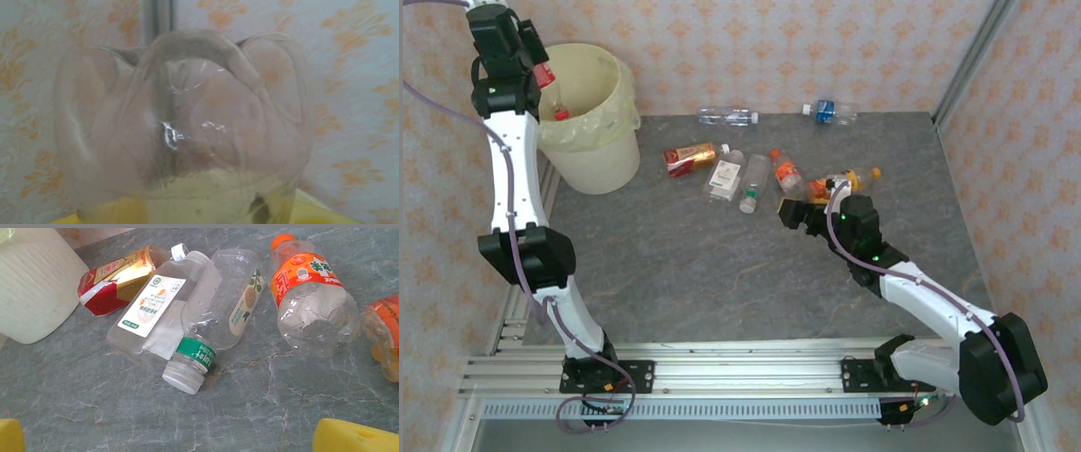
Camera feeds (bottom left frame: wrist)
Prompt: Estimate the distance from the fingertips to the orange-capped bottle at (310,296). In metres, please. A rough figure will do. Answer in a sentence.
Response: It's 0.20 metres.

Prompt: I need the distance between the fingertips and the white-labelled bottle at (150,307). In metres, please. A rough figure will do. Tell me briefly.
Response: 0.27 metres from the fingertips.

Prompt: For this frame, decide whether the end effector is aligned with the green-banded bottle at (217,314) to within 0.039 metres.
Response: no

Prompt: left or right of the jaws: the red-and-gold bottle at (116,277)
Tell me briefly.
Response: Left.

